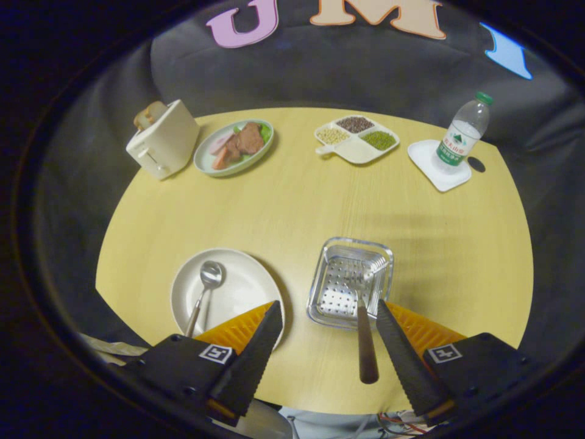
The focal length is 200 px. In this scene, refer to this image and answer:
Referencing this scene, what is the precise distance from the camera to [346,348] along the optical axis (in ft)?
0.746

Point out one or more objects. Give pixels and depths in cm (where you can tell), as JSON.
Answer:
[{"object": "fork", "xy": [365, 344]}, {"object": "spoon", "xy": [211, 275], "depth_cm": 31.3}, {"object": "white plate", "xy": [244, 286], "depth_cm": 30.1}, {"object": "water bottle", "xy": [462, 134]}, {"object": "white coaster", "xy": [425, 160], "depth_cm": 33.9}, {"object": "cream toaster", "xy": [161, 147]}]

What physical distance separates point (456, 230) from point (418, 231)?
0.270 ft

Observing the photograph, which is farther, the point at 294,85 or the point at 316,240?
the point at 294,85

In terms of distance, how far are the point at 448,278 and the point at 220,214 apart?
17.50 inches

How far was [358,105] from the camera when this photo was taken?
0.509 m

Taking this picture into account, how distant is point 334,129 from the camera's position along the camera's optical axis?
42.6 cm

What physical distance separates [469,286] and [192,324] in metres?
0.484

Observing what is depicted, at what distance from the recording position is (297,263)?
1.024 feet

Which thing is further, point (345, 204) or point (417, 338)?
point (345, 204)

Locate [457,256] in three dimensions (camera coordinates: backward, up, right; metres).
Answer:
(-0.249, -0.073, 0.278)

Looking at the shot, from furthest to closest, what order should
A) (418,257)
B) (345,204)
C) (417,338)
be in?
(345,204), (418,257), (417,338)

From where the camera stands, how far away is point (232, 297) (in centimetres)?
29.7

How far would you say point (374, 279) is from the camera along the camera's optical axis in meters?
0.254

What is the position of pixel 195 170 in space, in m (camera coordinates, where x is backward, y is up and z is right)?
(-0.482, 0.150, -0.269)

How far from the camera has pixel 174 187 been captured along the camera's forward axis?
475mm

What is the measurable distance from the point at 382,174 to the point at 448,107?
15.26 inches

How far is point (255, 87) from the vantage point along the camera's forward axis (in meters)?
0.551
